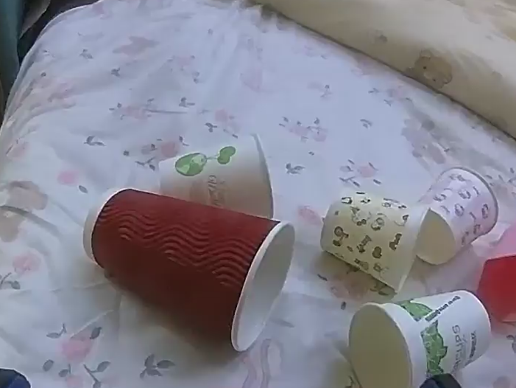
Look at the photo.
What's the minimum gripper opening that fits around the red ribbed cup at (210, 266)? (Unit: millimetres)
About 70 mm across.
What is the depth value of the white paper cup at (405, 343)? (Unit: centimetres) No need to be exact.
24 cm from the camera.
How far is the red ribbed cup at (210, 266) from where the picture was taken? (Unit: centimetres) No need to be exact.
Roughly 25 cm.
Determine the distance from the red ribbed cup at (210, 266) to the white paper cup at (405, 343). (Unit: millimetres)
That's roughly 120 mm.
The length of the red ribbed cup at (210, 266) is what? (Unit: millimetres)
I make the red ribbed cup at (210, 266) about 140 mm.
